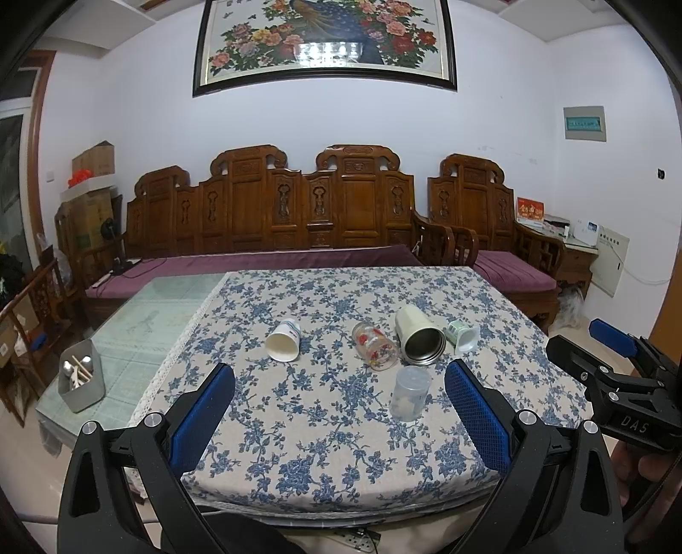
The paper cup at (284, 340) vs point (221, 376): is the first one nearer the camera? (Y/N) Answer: N
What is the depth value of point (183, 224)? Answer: 153.4 centimeters
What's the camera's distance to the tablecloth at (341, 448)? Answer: 34.5 centimeters
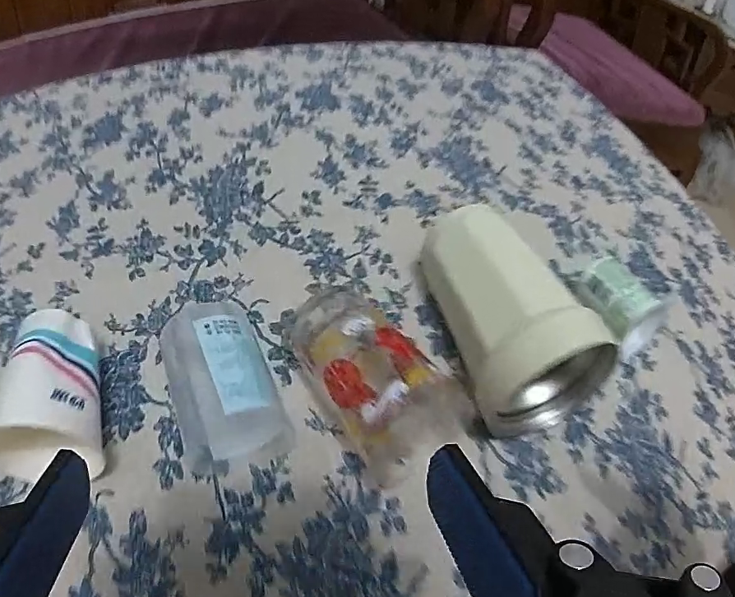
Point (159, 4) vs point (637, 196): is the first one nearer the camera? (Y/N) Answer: N
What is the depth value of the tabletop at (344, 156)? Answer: 46.4 centimeters
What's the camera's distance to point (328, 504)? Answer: 26.4 centimeters
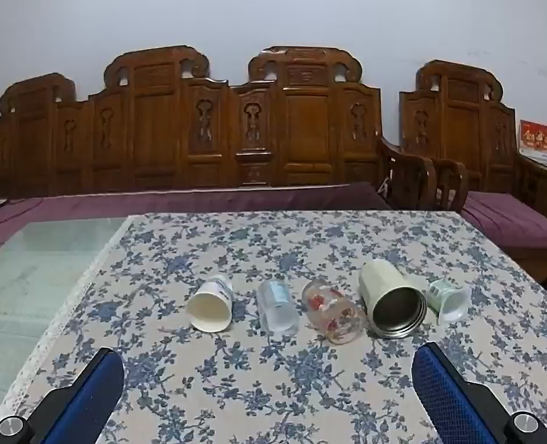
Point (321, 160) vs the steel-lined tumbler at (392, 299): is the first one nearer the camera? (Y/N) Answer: N
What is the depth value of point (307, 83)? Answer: 157.7 centimeters
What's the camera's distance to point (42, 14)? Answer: 140.4 centimeters
